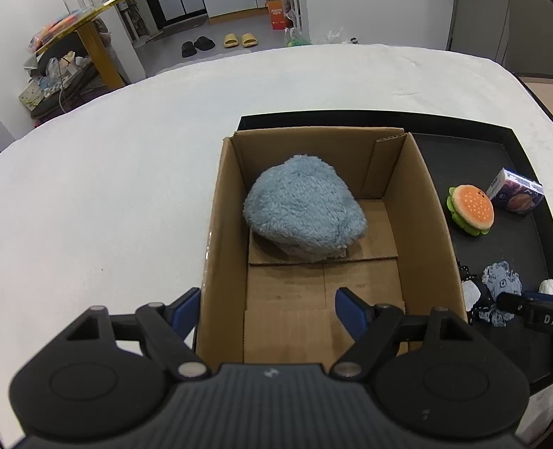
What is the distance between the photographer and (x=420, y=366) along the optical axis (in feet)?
0.182

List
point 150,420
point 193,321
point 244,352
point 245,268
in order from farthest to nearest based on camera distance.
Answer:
point 245,268
point 244,352
point 193,321
point 150,420

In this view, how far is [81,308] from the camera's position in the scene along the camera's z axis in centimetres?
25.1

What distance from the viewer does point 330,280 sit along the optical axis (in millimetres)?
227

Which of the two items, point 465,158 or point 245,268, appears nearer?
point 245,268

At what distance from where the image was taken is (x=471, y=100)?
0.358 m

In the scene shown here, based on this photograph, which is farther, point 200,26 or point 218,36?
point 200,26

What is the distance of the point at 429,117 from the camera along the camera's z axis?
0.945ft

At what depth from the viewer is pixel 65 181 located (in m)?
0.381

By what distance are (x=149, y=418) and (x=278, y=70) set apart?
0.532 m

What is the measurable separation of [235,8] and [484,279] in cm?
272.1

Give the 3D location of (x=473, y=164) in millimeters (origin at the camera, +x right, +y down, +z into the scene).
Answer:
(263, -81, 275)

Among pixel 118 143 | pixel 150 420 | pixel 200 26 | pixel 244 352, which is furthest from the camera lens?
pixel 200 26

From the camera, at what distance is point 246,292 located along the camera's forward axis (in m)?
0.231

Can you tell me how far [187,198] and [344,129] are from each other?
8.05 inches

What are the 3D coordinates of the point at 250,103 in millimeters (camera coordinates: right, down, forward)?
(-42, -196, 398)

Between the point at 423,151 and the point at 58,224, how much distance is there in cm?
56.0

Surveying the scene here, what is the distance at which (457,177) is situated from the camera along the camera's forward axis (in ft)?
0.885

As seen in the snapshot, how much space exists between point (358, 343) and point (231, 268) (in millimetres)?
129

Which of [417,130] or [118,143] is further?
[118,143]

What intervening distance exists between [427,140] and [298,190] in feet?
0.784

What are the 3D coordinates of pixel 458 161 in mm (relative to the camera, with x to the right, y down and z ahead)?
(238, -82, 280)

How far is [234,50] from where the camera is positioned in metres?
1.496
